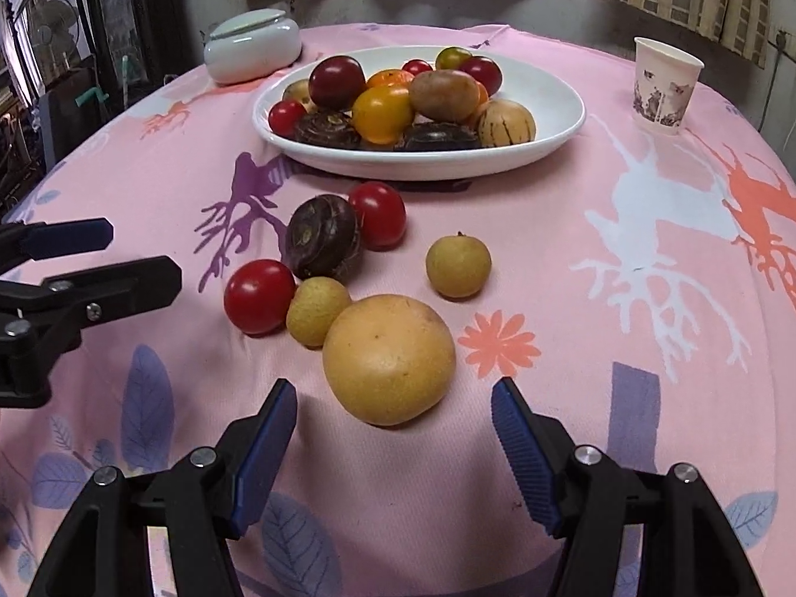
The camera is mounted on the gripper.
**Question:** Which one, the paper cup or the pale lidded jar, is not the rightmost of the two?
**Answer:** the pale lidded jar

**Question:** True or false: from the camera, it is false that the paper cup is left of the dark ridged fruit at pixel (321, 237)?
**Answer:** true

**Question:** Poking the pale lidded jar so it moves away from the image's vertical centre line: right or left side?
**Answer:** right

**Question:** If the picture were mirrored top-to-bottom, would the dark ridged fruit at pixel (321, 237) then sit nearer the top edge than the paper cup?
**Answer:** yes

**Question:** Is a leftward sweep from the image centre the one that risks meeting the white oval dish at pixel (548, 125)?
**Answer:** no

